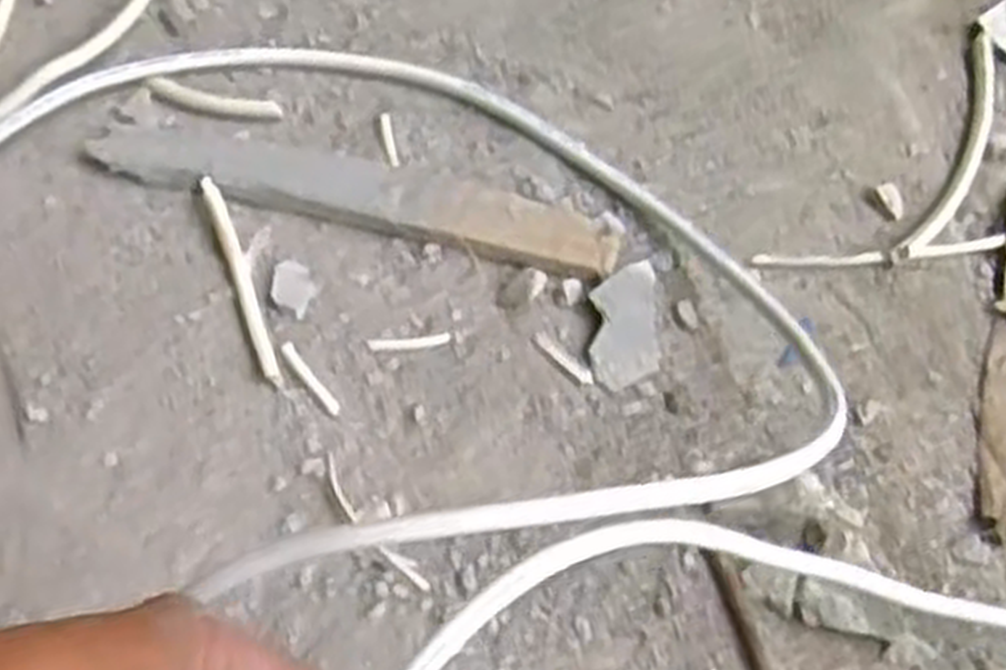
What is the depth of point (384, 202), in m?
0.621
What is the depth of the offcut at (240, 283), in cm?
61.5
